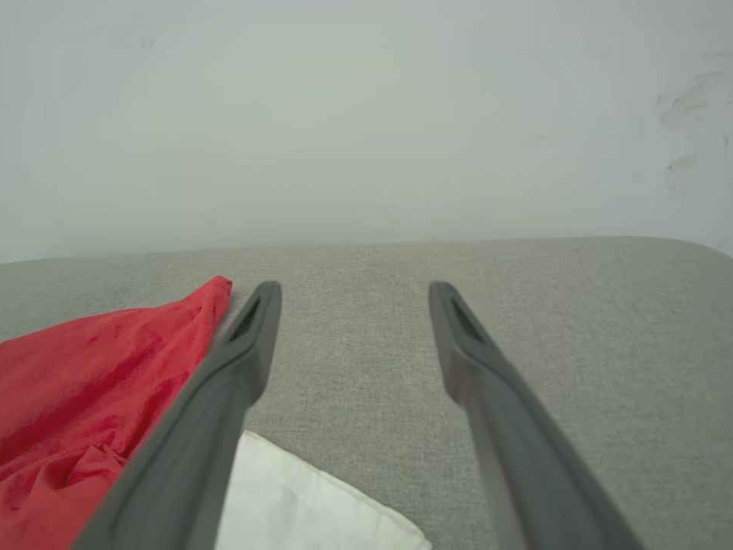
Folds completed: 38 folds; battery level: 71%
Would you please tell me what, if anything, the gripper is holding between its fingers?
The gripper is not holding anything between its fingers.
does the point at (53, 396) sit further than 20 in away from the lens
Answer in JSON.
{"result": false}
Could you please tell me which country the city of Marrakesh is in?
Marrakesh is in Morocco.
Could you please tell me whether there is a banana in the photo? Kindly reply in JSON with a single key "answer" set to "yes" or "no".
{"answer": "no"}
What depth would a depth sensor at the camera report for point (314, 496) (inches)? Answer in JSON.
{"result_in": 9}
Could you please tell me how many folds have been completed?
38 folds
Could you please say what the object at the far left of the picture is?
A red cloth
